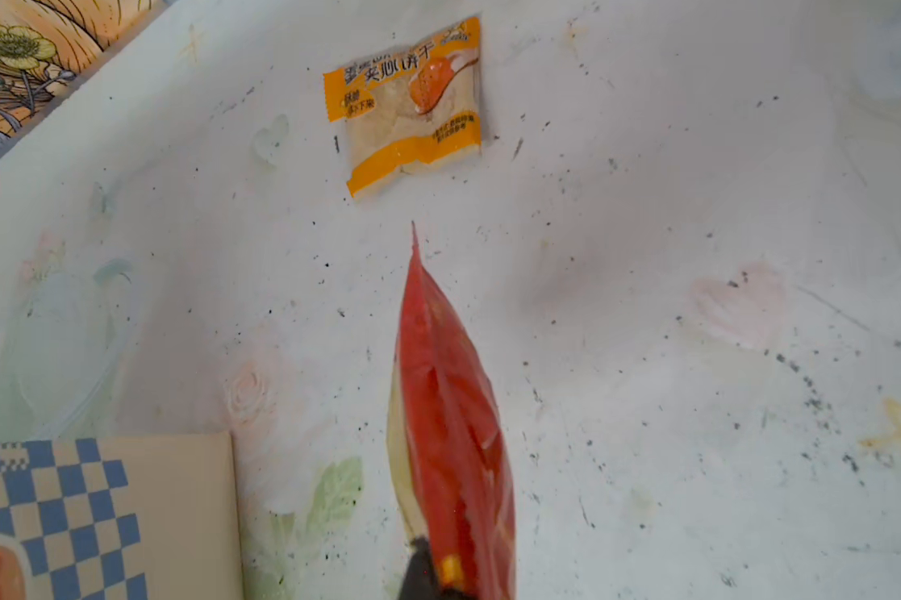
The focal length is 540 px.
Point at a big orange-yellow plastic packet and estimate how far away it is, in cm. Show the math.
Pixel: (402, 96)
Edges: (393, 49), (435, 162)
Apparent span = sqrt((435 - 393)^2 + (162 - 49)^2) = 121 px
Physical span: about 7.0 cm
Distance from the camera = focal length * physical span / apparent span = 540 * 7.0 / 121 = 31.2 cm
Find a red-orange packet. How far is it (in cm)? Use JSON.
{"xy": [451, 476], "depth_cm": 9.2}
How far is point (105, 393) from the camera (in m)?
0.422
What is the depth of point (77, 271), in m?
0.469
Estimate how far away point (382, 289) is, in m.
0.309
